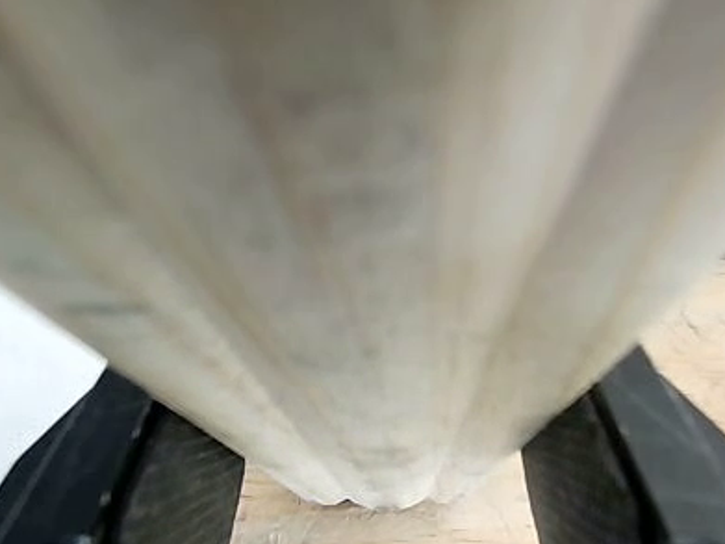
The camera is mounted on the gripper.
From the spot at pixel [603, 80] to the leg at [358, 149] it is 1.7cm.
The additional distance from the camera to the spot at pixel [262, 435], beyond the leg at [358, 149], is 3.0cm.
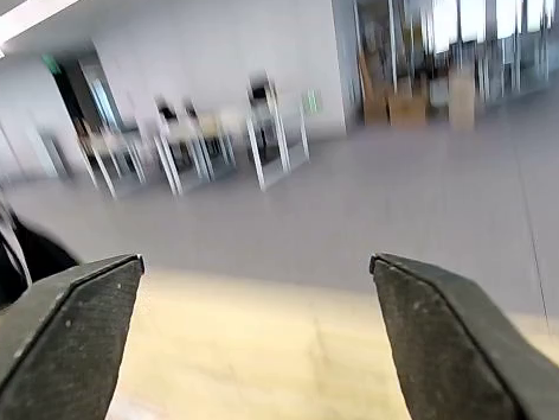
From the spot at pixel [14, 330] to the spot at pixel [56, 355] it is 0.8cm.
